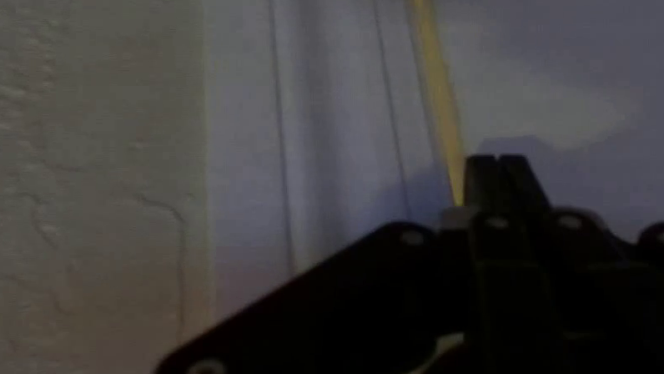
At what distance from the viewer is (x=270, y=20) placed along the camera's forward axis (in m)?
0.191

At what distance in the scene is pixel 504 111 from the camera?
19.0 cm

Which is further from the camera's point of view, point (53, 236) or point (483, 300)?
point (53, 236)

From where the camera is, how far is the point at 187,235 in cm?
16.7

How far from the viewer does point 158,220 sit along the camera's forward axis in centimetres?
16.8

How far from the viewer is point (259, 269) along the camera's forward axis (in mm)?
162

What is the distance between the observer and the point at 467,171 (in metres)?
0.164

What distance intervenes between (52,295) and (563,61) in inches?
6.51

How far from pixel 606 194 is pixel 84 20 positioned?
16.6 cm

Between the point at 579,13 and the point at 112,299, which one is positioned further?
the point at 579,13

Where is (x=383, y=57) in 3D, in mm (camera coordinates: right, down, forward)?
(16, -41, 190)

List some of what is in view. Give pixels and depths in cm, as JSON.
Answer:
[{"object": "yellow strip", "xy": [440, 63], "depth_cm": 19.6}]

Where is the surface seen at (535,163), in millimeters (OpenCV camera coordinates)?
(63, -7, 183)

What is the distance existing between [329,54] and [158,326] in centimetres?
9.1

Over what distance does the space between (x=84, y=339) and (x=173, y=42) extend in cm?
8.7

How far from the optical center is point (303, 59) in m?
0.187

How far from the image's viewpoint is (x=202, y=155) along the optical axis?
176 millimetres

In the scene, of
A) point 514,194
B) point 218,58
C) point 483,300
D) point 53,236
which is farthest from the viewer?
point 218,58
